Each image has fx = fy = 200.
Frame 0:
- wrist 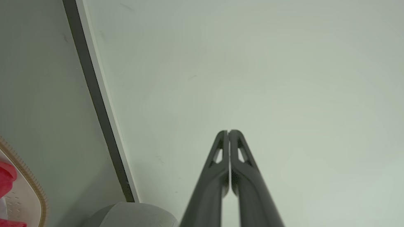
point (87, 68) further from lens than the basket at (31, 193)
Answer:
yes
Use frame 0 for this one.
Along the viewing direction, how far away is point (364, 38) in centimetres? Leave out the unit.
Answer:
55
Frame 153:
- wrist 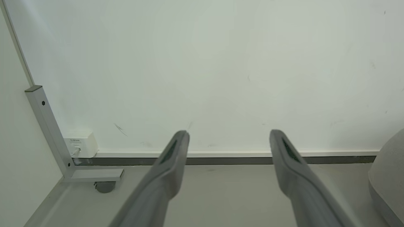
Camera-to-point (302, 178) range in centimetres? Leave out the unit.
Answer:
7
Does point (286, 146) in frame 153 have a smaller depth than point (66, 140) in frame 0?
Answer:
yes
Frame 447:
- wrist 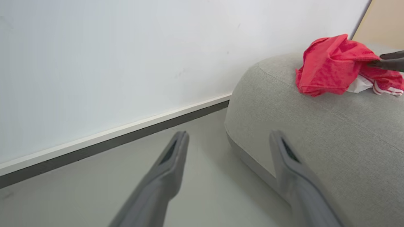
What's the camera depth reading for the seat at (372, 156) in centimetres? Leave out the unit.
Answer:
32
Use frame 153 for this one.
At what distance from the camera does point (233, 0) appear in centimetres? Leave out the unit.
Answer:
57
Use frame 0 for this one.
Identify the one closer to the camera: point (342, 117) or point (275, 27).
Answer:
point (275, 27)
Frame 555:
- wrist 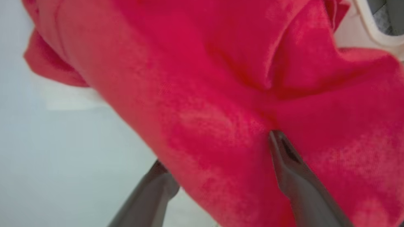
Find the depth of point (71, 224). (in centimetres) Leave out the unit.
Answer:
17
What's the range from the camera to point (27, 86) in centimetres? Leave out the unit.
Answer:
13
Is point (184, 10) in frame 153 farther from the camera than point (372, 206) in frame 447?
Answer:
yes
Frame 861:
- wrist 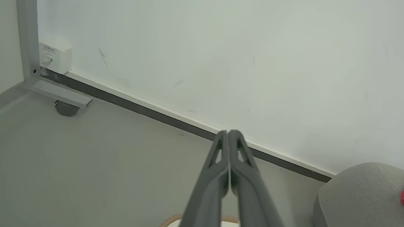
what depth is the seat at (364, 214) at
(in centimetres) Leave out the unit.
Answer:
47
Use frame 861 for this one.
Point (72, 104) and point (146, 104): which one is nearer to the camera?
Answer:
point (72, 104)
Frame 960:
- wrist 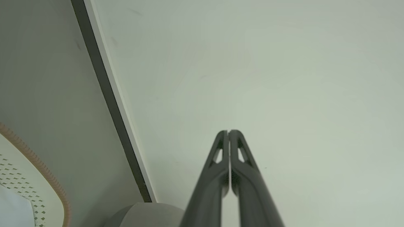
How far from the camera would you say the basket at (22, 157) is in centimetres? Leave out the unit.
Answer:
36
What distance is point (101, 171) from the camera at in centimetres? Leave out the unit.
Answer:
75
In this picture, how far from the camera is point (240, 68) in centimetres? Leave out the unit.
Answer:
65
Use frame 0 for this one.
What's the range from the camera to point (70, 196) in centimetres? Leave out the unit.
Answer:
67
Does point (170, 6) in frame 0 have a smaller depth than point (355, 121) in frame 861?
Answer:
yes
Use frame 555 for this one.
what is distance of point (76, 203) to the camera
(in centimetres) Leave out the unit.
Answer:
17
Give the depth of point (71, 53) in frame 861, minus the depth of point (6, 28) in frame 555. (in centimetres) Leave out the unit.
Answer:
60
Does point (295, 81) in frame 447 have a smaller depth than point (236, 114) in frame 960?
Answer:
yes
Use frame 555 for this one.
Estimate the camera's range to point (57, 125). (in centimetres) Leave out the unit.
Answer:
15
